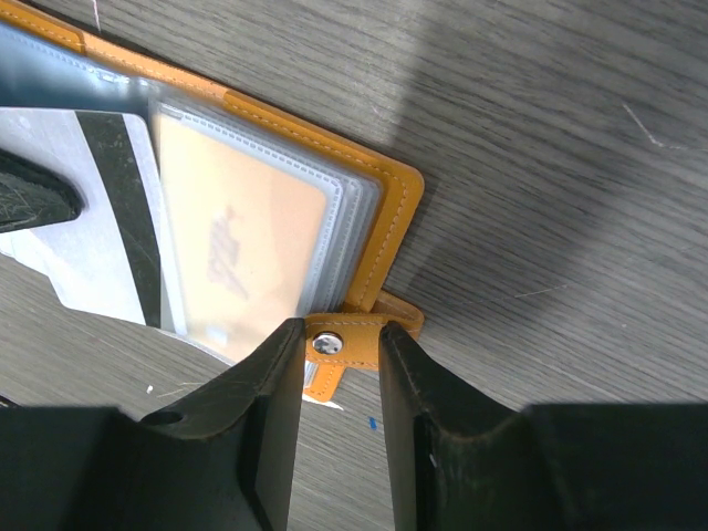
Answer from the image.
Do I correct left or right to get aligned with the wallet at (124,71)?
Left
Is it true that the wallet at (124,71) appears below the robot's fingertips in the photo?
No
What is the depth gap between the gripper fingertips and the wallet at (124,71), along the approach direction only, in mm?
44 mm
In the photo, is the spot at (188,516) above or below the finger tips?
Below
